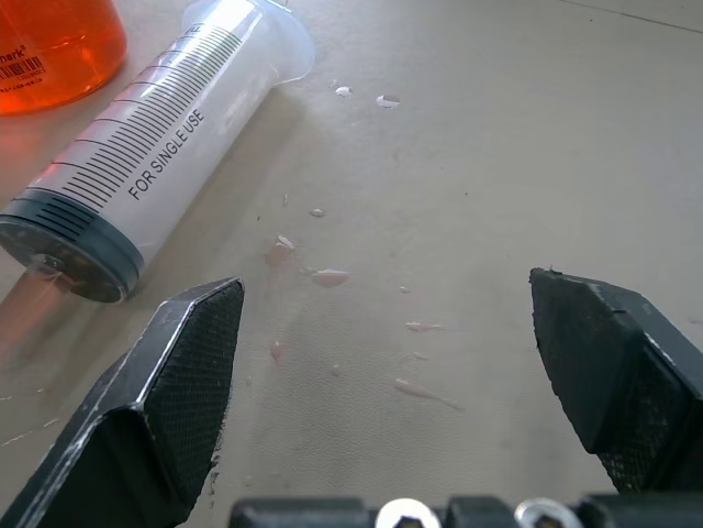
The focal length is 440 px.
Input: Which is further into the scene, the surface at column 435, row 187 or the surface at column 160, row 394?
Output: surface at column 435, row 187
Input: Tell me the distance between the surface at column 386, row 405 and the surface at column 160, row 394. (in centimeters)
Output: 7.0
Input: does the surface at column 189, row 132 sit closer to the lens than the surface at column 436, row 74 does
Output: yes
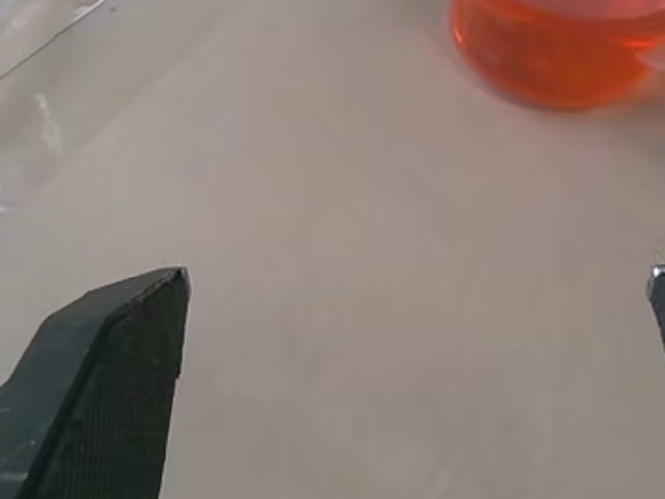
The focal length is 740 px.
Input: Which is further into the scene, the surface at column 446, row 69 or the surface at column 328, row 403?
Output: surface at column 446, row 69
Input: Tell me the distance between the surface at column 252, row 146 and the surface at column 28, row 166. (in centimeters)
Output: 6.0
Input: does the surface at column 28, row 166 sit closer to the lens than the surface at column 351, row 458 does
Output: no
